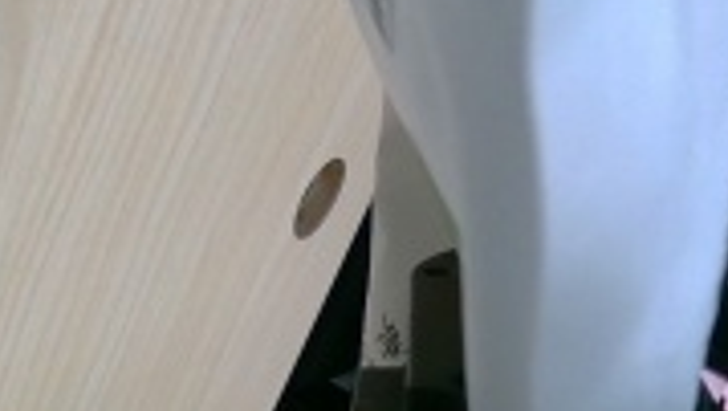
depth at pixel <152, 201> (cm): 34.0
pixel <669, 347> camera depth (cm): 6.4
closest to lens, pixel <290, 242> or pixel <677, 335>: pixel <677, 335>
